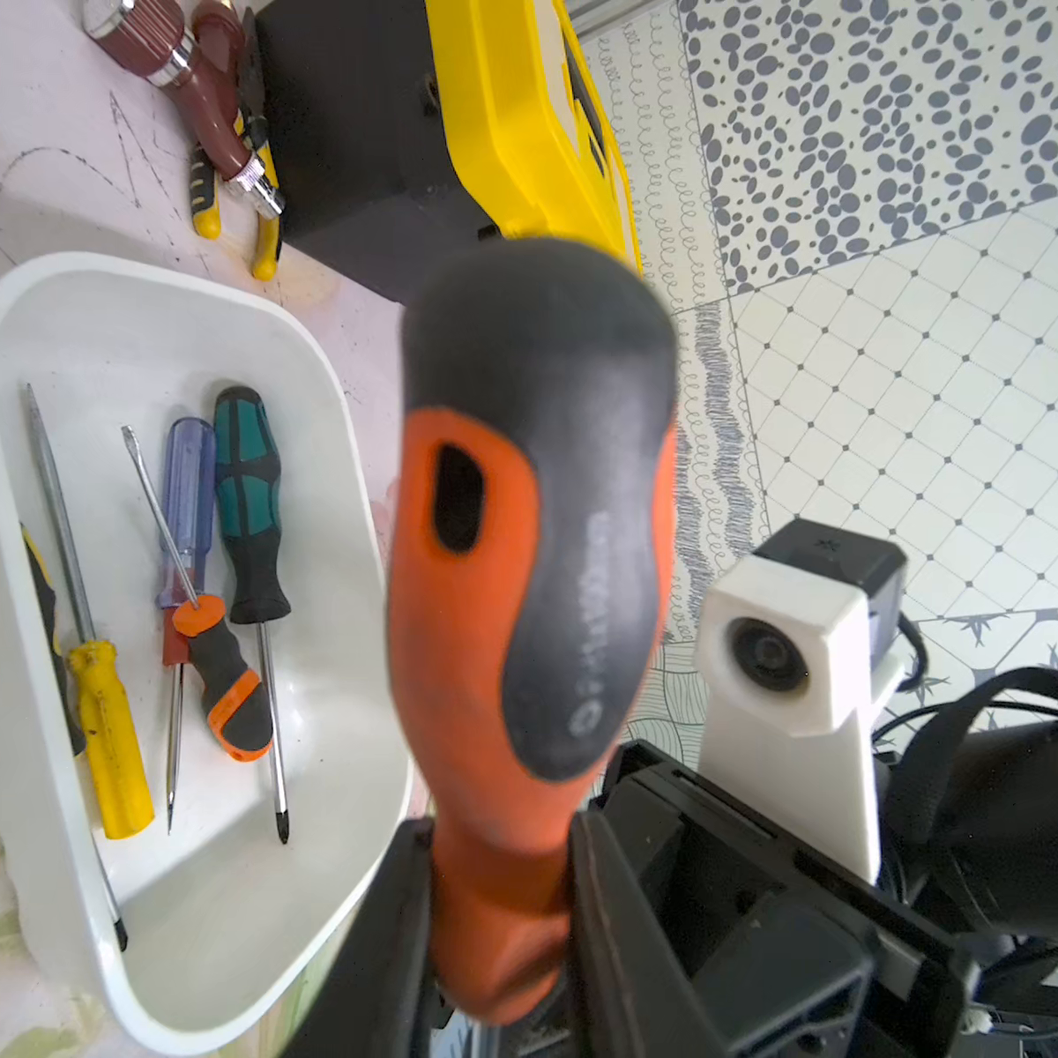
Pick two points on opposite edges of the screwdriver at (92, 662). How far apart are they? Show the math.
Real size ≈ 16.3 cm
Endpoints: (29, 385), (132, 835)
Size in pixels = √((132 - 29)² + (835 - 385)²) = 462 px
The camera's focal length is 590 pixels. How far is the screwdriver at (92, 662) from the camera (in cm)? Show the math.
Depth = focal length · real size / size in pixels = 590 · 16.3 / 462 = 20.8 cm
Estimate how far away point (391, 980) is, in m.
0.064
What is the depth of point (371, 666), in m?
0.312
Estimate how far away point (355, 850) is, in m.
0.279
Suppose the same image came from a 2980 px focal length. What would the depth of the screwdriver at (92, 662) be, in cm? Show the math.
Depth = focal length · real size / size in pixels = 2980 · 16.3 / 462 = 105.1 cm
